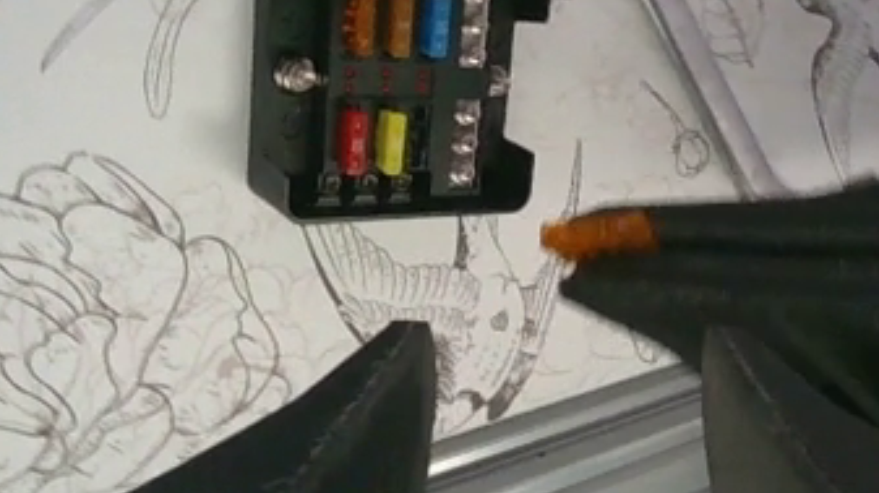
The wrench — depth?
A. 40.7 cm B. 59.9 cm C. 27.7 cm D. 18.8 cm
A.
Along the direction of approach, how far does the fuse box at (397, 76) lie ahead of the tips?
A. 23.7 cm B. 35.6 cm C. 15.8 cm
C.
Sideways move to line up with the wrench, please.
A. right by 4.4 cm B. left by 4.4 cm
A.
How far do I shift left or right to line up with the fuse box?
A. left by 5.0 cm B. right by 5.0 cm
A.
